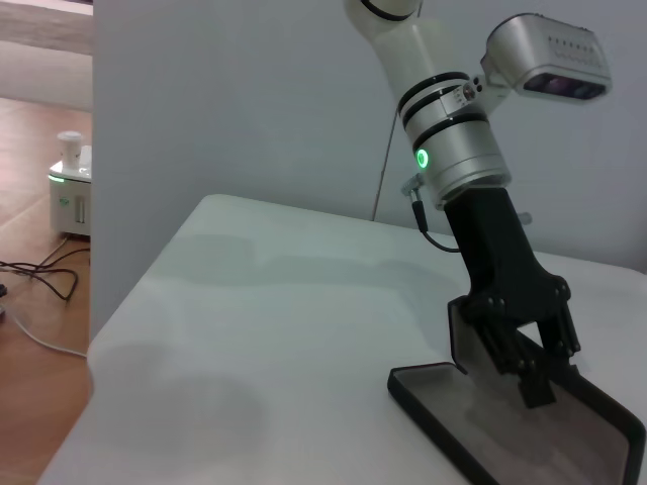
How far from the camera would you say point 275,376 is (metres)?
0.462 m.
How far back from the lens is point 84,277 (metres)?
1.981 m.
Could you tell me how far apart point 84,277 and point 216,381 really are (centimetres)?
169.4 cm.
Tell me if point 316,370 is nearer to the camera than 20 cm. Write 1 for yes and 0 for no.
0
